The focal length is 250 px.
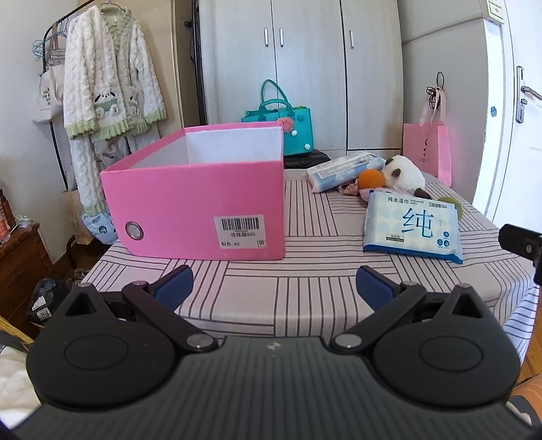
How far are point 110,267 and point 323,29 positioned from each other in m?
1.288

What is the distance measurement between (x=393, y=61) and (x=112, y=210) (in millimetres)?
1413

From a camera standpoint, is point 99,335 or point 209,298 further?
point 209,298

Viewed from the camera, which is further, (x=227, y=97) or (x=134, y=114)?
(x=227, y=97)

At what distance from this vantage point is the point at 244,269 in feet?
0.856

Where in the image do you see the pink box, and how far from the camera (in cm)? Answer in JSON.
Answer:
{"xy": [200, 203], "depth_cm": 23.9}

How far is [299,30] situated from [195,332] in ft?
4.283

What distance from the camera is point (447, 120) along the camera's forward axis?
82.9 centimetres

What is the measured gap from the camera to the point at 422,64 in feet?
3.084

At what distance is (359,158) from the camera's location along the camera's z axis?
1.458 feet

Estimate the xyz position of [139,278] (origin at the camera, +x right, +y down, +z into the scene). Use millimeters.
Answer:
(-148, 77, 246)

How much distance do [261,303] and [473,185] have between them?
36.21 inches

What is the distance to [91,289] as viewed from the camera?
0.075m

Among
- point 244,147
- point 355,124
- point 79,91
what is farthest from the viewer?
point 355,124

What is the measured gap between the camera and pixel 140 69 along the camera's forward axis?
97.3 centimetres

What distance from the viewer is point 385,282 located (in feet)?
0.336

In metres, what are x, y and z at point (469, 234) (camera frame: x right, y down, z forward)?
(0.284, 0.037, 0.285)

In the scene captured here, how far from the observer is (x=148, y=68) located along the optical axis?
0.996 metres
